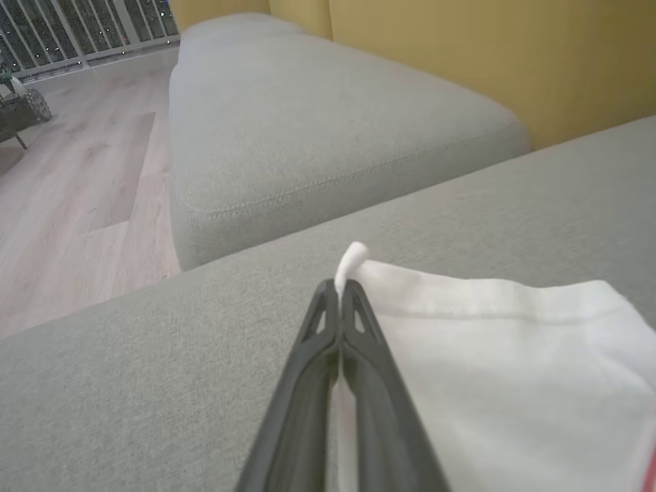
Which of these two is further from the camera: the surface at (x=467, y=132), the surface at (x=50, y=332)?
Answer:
the surface at (x=467, y=132)
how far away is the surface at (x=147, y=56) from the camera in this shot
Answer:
302 centimetres
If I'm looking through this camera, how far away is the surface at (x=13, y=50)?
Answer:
282 centimetres
